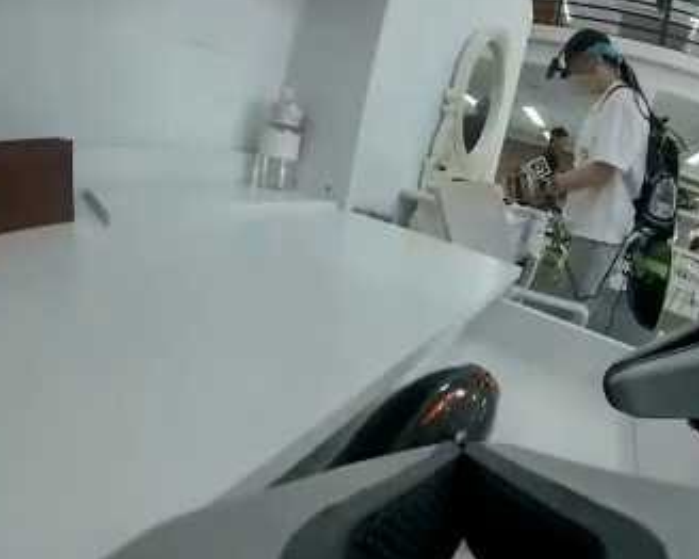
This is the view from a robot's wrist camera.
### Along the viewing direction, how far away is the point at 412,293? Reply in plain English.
The picture puts the point at 412,293 at a depth of 30.5 cm.

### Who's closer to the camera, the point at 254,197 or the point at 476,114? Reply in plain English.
Between the point at 254,197 and the point at 476,114, the one that comes first in depth is the point at 254,197.

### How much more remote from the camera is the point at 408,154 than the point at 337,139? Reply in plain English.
The point at 408,154 is more remote from the camera than the point at 337,139 by 53.2 cm.

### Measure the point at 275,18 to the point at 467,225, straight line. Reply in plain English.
Taking depth into account, the point at 275,18 and the point at 467,225 are 63.0 cm apart.

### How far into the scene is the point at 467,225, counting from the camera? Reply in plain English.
From the look of it, the point at 467,225 is 68.1 cm from the camera.

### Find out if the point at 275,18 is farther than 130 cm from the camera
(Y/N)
N

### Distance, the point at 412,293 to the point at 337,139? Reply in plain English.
Straight-line distance, the point at 412,293 to the point at 337,139: 45.5 cm.

